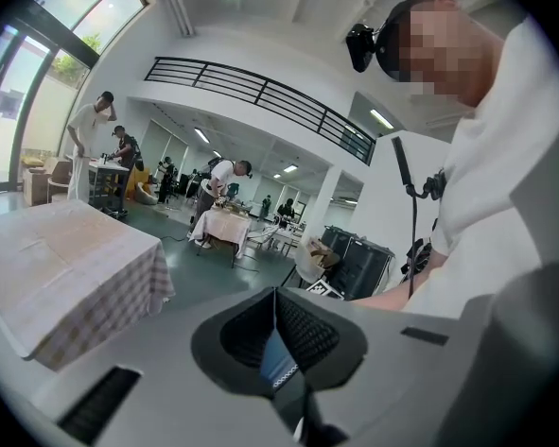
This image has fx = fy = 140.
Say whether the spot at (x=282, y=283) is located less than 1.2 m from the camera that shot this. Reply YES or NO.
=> NO.
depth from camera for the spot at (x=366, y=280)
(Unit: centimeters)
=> About 174.8 cm.
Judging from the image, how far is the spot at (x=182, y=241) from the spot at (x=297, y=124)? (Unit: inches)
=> About 124.5 in.
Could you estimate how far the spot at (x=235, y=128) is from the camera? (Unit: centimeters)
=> About 318.9 cm.
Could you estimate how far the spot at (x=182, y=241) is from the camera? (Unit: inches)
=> About 82.5 in.
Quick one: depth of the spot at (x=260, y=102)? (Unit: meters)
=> About 2.472 m.
